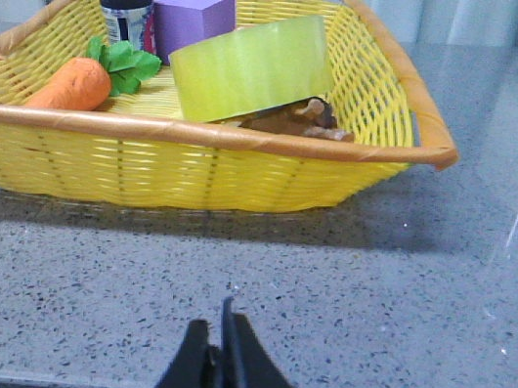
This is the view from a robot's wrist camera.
* **left/right shift for the toy carrot at pixel (116, 68):** left: 9 cm
* **forward TCP travel left to the toy carrot at pixel (116, 68):** 34 cm
* **hand move to the purple block:** left: 3 cm / up: 9 cm / forward: 39 cm
